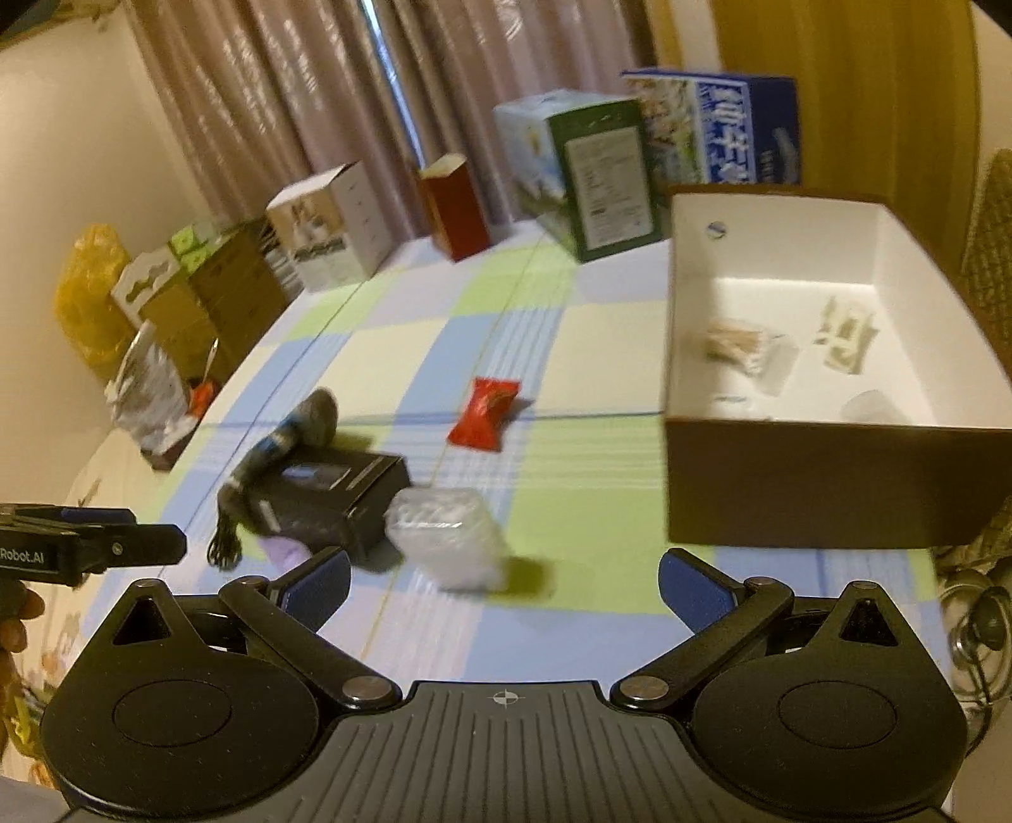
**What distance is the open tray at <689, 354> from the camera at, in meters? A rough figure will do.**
0.40m.

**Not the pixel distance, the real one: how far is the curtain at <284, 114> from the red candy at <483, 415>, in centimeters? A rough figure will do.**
160cm.

